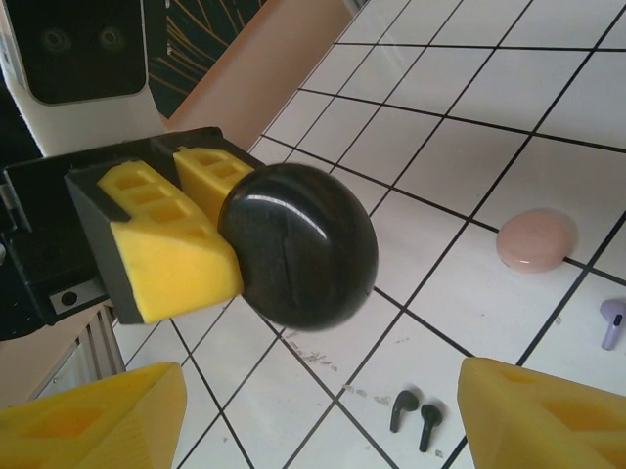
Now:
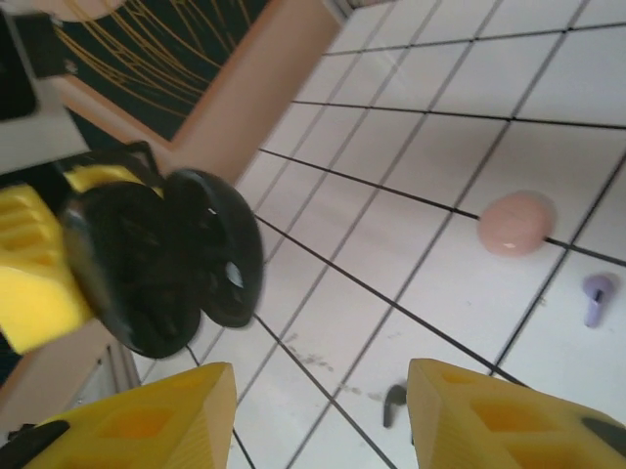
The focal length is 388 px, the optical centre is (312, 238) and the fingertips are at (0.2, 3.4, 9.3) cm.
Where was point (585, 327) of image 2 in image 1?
[601, 349]
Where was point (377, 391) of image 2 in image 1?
[384, 394]
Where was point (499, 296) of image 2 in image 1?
[514, 310]
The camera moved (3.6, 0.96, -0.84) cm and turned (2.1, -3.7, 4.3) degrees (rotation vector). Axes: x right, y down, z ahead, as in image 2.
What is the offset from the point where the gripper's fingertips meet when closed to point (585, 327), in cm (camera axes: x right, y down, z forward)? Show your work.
Same point in image 1: (601, 349)
Lens distortion: small
With the camera's turn undone = (601, 349) rotated by (-2.1, 3.7, -4.3) degrees = (654, 346)
Shift in x = 654 - 585 = 69 px
Pixels from centre = 654 - 312 = 342 px
Depth = (focal length * move right - pixels from centre * move ahead) / shift = (388 * 3.6 - 342 * (-0.84)) / 69 = (1396.8 - (-287.28)) / 69 = 1684.08 / 69 = 24.4 cm
Right of the camera ≈ 17.4 cm
Down from the camera ≈ 5.7 cm
Offset = (right, down, depth) - fingertips = (17.4, 5.7, 24.4) - (0.2, 3.4, 9.3) = (17.2, 2.3, 15.1) cm
Between the fingers? no
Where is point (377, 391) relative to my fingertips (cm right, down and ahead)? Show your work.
Same point in image 1: (384, 394)
Lens distortion: small
With the camera's turn undone = (384, 394) rotated by (-2.1, 3.7, -4.3) degrees = (424, 406)
Shift in x = 424 - 377 = 47 px
Pixels from centre = 424 - 312 = 112 px
Depth = (focal length * move right - pixels from centre * move ahead) / shift = (388 * 3.6 - 112 * (-0.84)) / 47 = (1396.8 - (-94.08)) / 47 = 1490.88 / 47 = 31.7 cm
Right of the camera = (x - centre x) * depth / focal length = (377 - 312) * 31.7 / 388 = 5.3 cm
Down from the camera = (y - centre y) * depth / focal length = (391 - 238) * 31.7 / 388 = 12.5 cm
Offset = (right, down, depth) - fingertips = (5.3, 12.5, 31.7) - (0.2, 3.4, 9.3) = (5.1, 9.1, 22.4) cm
Between the fingers? no
